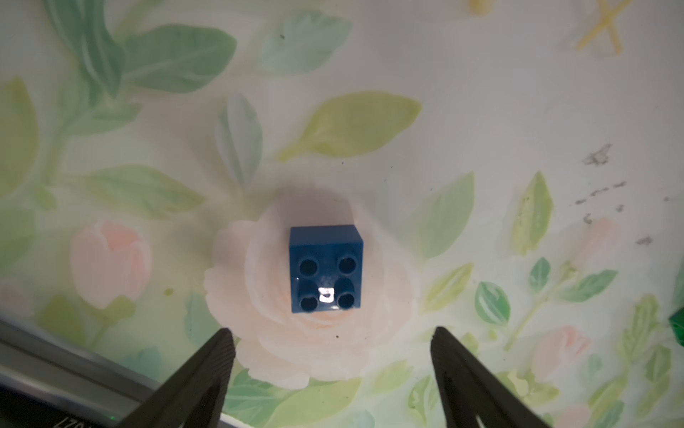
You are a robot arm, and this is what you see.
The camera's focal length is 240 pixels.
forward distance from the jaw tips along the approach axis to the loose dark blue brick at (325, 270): 0.021m
